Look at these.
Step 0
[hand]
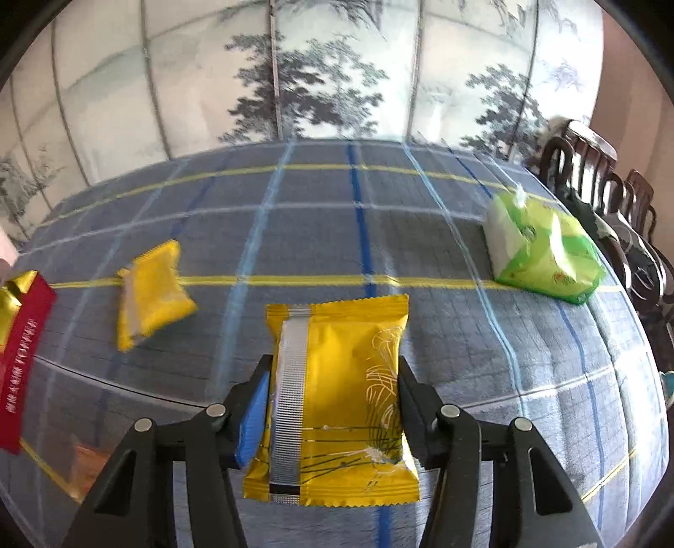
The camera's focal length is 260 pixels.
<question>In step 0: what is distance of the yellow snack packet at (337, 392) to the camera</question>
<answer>about 9 cm</answer>
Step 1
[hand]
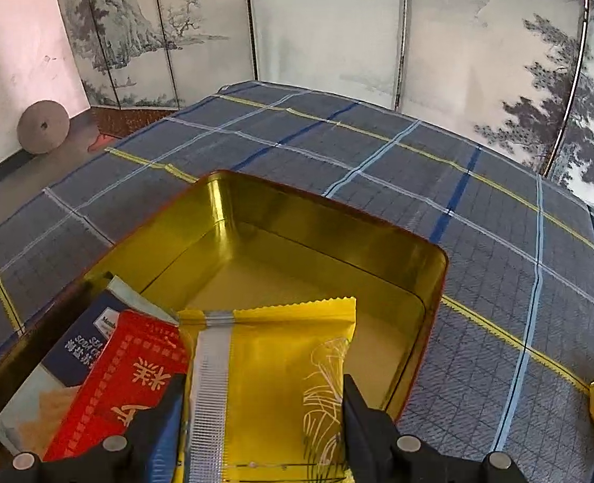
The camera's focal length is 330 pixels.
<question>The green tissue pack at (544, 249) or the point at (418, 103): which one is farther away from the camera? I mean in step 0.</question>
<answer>the point at (418, 103)</answer>
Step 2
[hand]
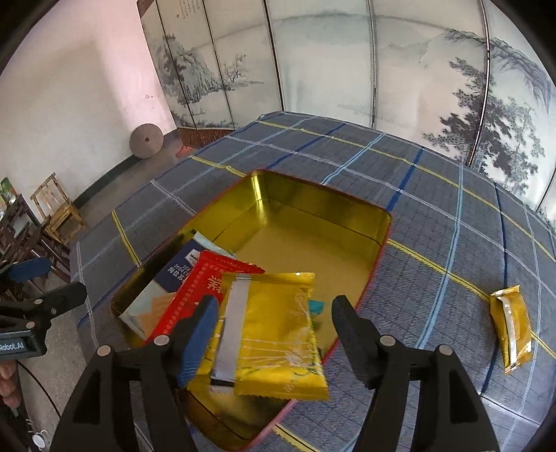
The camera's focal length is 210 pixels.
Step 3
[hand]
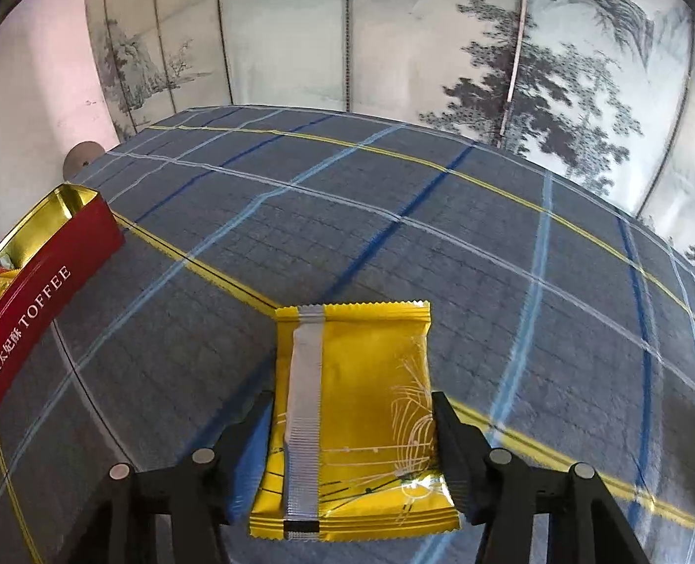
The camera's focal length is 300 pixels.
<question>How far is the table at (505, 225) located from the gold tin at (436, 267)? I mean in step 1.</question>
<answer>about 17 cm</answer>
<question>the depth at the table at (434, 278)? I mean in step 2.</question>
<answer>about 18 cm</answer>
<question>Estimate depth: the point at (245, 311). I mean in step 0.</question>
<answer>about 19 cm</answer>
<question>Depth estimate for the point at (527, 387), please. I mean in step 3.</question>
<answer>about 12 cm</answer>
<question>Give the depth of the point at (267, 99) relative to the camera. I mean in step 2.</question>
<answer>about 104 cm</answer>
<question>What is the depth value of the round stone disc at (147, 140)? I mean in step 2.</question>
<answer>about 216 cm</answer>
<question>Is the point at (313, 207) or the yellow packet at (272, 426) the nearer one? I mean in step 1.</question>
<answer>the yellow packet at (272, 426)</answer>
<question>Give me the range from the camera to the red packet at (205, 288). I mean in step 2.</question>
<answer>about 16 cm</answer>
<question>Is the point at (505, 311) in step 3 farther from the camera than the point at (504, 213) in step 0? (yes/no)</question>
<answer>no</answer>
